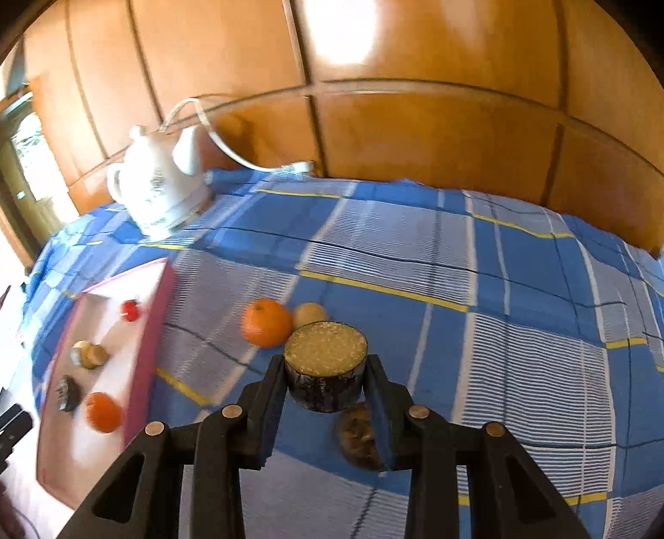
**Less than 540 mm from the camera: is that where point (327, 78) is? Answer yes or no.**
yes

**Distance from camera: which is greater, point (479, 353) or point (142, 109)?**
point (142, 109)

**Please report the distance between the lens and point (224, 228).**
338 mm

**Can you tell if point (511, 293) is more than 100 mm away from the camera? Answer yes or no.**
yes

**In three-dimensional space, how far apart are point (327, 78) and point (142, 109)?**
472 mm

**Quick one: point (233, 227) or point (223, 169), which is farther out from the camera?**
point (223, 169)

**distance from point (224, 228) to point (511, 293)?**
355 mm

